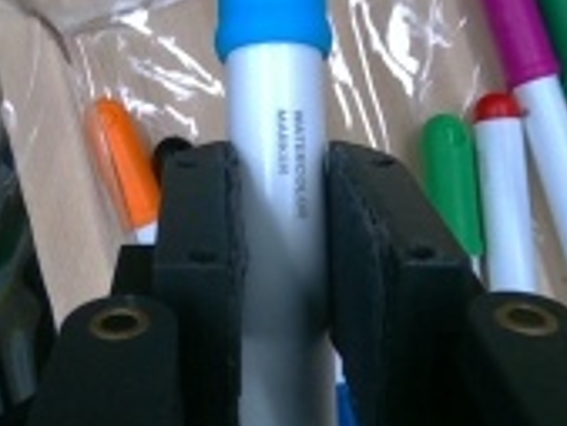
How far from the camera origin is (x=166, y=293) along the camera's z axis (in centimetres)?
7.7

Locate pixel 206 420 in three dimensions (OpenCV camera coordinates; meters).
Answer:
(-0.009, 0.022, 0.080)

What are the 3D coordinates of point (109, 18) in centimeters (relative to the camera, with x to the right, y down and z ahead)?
(-6.3, -7.0, 25.5)

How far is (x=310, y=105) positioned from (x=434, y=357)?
48 millimetres

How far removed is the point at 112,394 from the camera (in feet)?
0.206

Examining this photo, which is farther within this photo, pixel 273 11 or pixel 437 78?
pixel 437 78

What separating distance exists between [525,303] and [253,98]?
5.3cm

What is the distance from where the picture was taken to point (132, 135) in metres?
0.244

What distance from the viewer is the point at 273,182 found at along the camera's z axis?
0.108 meters

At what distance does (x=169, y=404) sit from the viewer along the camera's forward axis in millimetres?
62

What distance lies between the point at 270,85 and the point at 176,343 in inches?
2.11

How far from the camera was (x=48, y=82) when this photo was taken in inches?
10.03

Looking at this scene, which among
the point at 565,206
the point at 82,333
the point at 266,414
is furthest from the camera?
the point at 565,206

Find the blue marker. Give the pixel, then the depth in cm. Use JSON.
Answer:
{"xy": [273, 1], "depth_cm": 11.5}

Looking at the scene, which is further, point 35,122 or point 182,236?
point 35,122

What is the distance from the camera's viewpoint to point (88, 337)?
0.229ft

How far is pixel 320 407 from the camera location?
103 mm

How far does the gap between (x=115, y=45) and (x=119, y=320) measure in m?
0.200
